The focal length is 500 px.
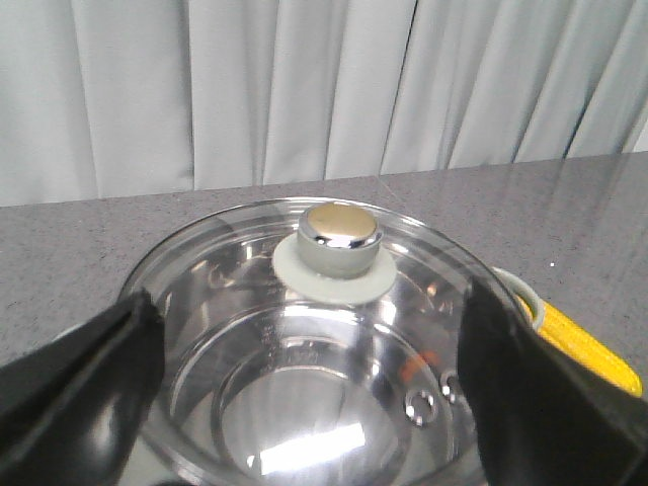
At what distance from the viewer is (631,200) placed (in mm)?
785

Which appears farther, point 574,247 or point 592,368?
point 574,247

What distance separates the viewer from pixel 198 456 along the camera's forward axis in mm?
210

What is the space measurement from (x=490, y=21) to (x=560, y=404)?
724 mm

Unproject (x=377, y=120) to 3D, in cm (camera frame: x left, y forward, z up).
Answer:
(-7.5, 71.5, 14.3)

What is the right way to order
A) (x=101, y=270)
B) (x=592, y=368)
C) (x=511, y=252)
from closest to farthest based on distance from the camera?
(x=592, y=368)
(x=101, y=270)
(x=511, y=252)

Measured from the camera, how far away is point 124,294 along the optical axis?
28.1 centimetres

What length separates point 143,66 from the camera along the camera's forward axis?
0.555m

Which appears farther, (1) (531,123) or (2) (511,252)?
(1) (531,123)

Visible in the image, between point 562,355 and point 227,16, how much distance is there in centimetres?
55.4

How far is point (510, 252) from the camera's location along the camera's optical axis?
620 millimetres

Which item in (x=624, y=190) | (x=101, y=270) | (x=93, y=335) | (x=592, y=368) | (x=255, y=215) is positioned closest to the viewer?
(x=93, y=335)

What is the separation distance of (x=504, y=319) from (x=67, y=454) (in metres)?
0.078

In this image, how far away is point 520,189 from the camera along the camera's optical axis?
778 mm

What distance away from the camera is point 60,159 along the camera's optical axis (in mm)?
577

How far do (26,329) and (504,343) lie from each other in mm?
448

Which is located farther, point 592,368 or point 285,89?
point 285,89

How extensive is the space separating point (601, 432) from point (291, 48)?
59.4 cm

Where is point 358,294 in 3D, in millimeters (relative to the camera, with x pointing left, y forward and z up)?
(-17, 254, -38)

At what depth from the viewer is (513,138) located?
84.3 centimetres

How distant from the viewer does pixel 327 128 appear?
70.6cm

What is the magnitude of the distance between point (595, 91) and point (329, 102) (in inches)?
19.16

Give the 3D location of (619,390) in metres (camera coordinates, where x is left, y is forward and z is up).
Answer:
(-0.044, 0.075, -0.025)
